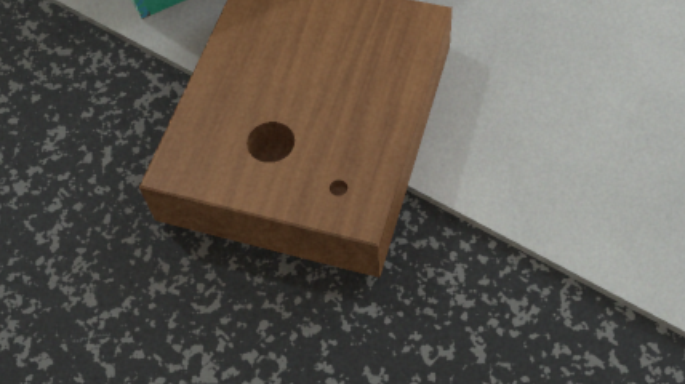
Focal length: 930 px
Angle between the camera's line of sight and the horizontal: 61°
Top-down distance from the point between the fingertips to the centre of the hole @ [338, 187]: 6.1 centimetres
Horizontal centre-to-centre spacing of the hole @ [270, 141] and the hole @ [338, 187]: 2.2 centimetres
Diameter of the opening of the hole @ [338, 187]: 0.4 centimetres
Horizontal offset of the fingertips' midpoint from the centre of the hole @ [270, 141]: 7.5 centimetres
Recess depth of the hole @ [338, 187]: 0.3 centimetres
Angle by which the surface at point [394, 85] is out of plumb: 90°
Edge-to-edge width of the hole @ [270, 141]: 1.2 centimetres
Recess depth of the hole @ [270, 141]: 1.0 centimetres
